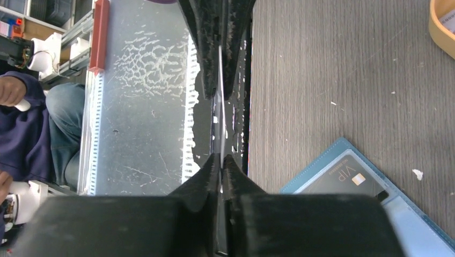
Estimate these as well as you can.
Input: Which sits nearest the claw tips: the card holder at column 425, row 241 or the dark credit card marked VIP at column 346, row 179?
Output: dark credit card marked VIP
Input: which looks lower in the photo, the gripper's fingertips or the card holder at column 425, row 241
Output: the card holder at column 425, row 241
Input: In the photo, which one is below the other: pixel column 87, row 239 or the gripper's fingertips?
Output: pixel column 87, row 239
